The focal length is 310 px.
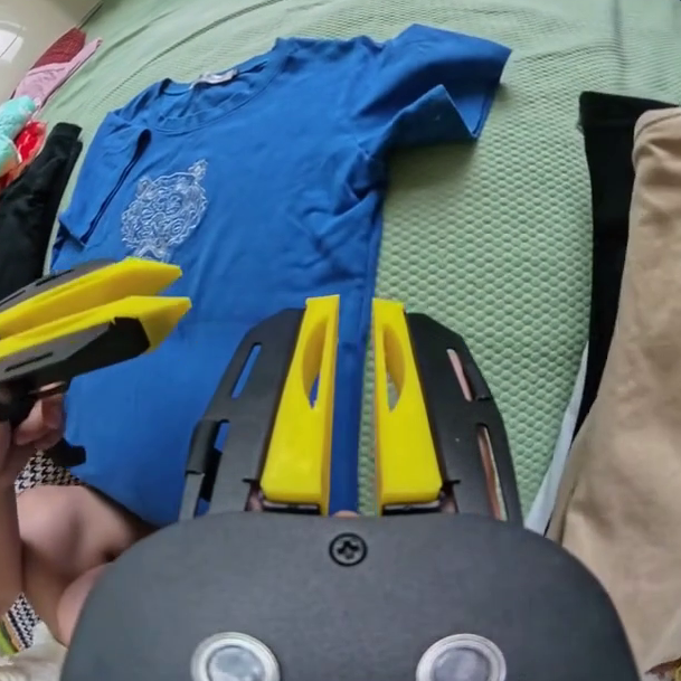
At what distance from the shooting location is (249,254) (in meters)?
0.249

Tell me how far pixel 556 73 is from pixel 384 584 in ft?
1.289

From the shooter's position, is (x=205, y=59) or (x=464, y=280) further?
(x=205, y=59)

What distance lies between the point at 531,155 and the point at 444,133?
0.242ft

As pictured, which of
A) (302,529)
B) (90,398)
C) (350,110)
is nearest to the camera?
(302,529)

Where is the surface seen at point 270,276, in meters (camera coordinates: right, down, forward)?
(-0.056, -0.050, 0.240)

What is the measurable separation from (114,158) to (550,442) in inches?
22.74

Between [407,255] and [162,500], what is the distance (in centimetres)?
31.5

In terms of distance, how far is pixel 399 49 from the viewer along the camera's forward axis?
20.8 centimetres

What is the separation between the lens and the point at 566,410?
0.580ft

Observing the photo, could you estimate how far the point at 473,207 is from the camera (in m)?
0.201

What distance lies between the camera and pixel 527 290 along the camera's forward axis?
18.8cm

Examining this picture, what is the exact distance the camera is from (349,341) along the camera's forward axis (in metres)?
0.212

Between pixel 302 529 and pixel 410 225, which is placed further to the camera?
pixel 410 225

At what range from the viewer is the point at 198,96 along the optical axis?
0.955 feet

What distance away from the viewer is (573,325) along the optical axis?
17.8 centimetres

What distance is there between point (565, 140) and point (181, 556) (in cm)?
32.5

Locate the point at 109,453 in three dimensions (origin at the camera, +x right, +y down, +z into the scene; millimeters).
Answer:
(-256, 129, 282)

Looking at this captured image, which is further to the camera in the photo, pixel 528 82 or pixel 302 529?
pixel 528 82

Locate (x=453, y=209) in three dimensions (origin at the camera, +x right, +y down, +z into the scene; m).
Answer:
(0.082, -0.095, 0.205)

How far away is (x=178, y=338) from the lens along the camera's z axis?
270 mm

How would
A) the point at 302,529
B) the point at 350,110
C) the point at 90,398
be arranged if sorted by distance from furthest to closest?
the point at 90,398 → the point at 350,110 → the point at 302,529

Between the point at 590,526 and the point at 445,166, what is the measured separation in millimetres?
249
